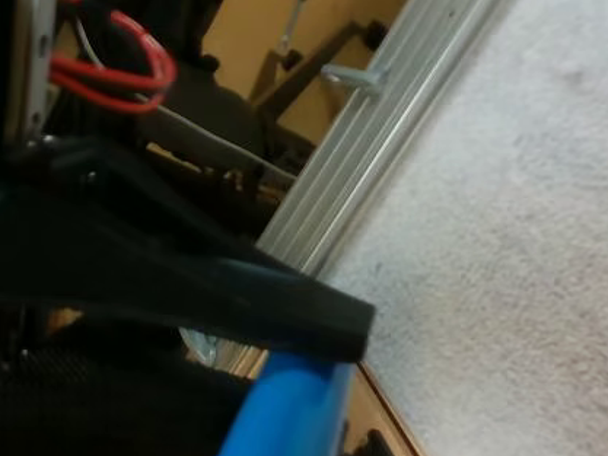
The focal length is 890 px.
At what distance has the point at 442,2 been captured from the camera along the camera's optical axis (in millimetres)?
582

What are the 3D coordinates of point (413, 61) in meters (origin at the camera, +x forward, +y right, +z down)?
(0.583, 0.070, -0.107)

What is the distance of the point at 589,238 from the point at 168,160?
1.263 meters

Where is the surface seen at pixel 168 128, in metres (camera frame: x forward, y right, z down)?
(1.529, -0.232, -0.170)

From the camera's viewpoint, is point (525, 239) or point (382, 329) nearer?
point (525, 239)

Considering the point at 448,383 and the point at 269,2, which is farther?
the point at 269,2

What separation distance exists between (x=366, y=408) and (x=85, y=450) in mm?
358

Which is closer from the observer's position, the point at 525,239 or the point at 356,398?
the point at 525,239

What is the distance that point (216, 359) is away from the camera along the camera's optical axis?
25.74 inches

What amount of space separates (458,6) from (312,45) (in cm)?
159.9

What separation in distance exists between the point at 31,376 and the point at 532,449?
0.290 meters

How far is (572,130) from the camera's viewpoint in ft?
1.518

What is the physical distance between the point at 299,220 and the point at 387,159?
8.2 centimetres

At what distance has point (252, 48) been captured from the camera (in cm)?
230.9

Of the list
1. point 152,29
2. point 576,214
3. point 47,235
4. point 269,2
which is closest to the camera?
point 47,235

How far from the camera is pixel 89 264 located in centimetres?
15.5

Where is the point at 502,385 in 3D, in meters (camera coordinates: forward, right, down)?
(0.435, 0.097, 0.077)

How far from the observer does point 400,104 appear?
579 millimetres

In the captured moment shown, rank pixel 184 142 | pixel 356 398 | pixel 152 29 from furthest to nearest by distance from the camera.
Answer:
pixel 184 142
pixel 152 29
pixel 356 398

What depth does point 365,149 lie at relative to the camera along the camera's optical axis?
593 millimetres

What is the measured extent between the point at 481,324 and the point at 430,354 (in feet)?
0.125

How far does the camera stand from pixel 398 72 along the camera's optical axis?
591mm

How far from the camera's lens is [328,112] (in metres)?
1.986
